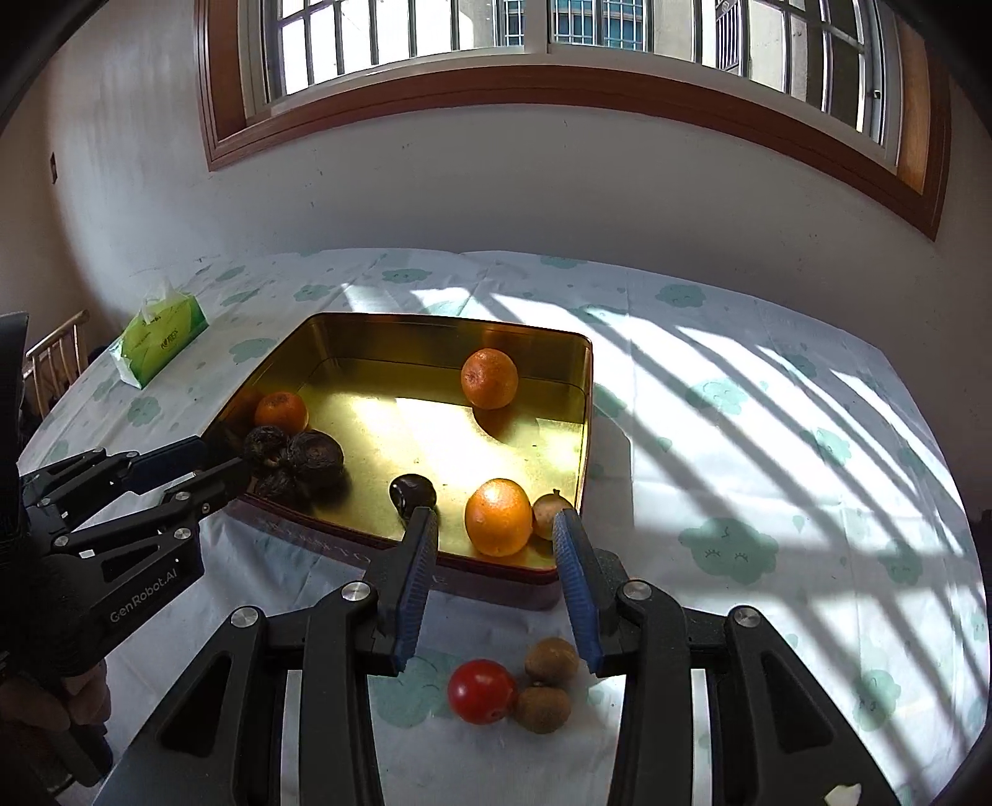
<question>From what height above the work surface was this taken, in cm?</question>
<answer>~19.5 cm</answer>
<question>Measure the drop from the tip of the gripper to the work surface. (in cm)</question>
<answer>~7.6 cm</answer>
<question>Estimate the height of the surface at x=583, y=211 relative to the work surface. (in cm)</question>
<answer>~4.3 cm</answer>
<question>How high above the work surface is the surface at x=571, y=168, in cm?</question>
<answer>~11.2 cm</answer>
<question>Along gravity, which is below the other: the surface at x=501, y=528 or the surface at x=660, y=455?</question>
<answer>the surface at x=660, y=455</answer>
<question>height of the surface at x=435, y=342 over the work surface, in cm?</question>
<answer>~2.5 cm</answer>
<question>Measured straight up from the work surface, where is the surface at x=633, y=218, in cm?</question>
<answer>~4.4 cm</answer>
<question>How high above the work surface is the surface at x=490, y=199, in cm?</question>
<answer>~5.0 cm</answer>
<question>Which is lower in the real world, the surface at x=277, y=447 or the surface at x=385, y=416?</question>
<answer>the surface at x=385, y=416</answer>
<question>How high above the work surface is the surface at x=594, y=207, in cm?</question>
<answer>~5.2 cm</answer>
